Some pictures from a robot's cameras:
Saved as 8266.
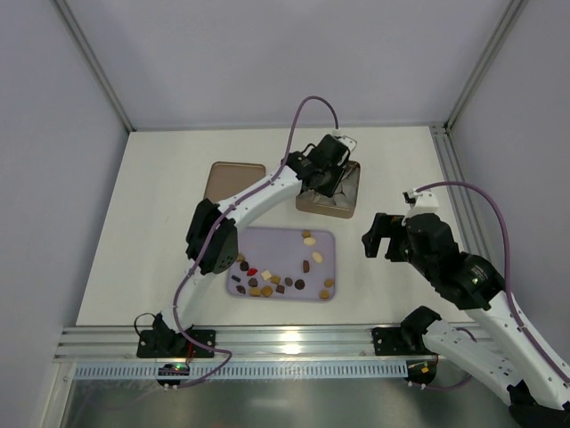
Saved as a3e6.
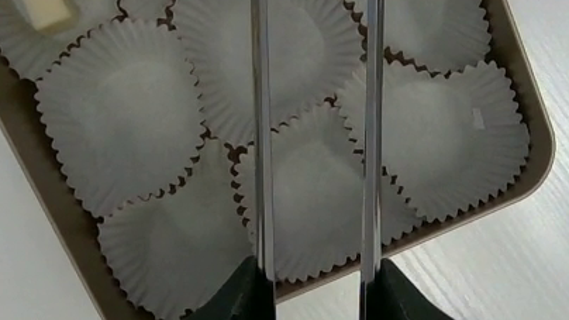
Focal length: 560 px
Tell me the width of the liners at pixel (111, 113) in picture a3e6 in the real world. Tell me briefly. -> 2.4 in or so.
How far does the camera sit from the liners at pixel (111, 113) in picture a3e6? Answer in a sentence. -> It's about 9.4 in away.
